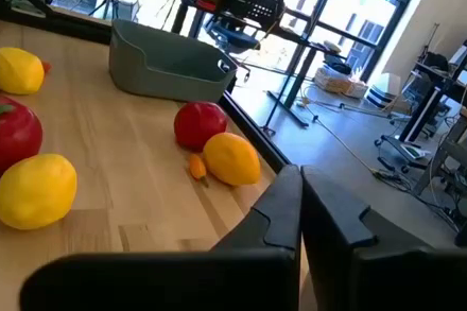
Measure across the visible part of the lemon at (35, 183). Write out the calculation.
Physical span ≈ 5.2 cm
Edges: (35, 156), (35, 227)
Apparent span = 227 - 156 = 71 px
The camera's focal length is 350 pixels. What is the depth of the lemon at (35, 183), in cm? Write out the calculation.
Distance from the camera = focal length · physical span / apparent span = 350 · 5.2 / 71 = 25.6 cm
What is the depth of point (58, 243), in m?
0.257
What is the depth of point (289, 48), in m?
4.358
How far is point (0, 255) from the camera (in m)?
0.231
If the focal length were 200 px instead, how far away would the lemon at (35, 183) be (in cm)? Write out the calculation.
Distance from the camera = focal length · physical span / apparent span = 200 · 5.2 / 71 = 14.6 cm
